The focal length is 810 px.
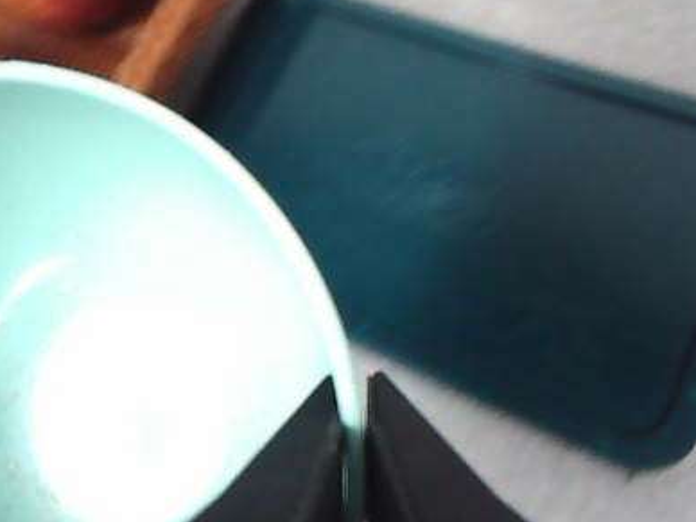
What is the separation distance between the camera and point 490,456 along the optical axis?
33.8 centimetres

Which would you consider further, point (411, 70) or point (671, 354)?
point (411, 70)

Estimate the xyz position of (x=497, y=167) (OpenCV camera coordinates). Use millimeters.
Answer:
(69, -43, 367)

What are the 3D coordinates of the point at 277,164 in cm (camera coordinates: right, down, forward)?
(-3.4, -4.7, 39.0)

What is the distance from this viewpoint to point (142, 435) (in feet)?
0.552

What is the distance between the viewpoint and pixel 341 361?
10.8 centimetres

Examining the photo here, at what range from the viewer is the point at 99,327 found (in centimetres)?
16.8

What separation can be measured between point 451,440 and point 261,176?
0.497 feet

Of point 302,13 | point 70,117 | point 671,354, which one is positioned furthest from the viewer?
point 302,13

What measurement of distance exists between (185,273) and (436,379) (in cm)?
20.4

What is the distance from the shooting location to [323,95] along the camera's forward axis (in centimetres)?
39.6

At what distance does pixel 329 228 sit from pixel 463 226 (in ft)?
0.204

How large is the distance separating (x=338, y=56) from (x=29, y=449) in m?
0.277

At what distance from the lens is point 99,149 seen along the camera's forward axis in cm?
14.0

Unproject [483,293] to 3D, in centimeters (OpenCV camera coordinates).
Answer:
(5.9, 1.4, 35.2)

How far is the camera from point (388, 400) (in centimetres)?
11.2

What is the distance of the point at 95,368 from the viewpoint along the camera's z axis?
6.66 inches

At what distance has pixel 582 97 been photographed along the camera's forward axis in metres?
0.368

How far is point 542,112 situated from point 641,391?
0.429 feet

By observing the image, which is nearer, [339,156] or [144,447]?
[144,447]

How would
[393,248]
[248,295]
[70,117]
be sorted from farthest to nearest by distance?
1. [393,248]
2. [248,295]
3. [70,117]

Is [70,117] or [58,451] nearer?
[70,117]

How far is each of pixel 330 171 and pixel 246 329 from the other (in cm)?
23.3
